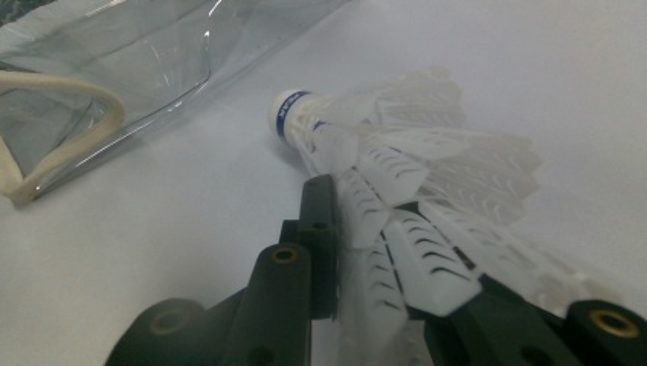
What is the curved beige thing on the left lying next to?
It is lying against the crinkly clear plastic.

Which lies at a shorter distance from the camera: the point at (337, 202) or the point at (95, 23)?
That's the point at (337, 202).

Depth reading at the white feather shuttlecock seen at (397, 153)?
That's 99 millimetres.

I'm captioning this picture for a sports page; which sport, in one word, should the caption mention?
Badminton

The white feather shuttlecock seen at (397, 153) from the point at (424, 163), distance?
About 10 millimetres apart.

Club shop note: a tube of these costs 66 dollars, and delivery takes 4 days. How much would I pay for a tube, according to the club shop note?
A tube costs 66 dollars.

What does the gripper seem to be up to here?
It seems to be reaching in to grasp the shuttlecock by its skirt.

Distance of the point at (124, 168) from the lens?
It's about 169 millimetres away.

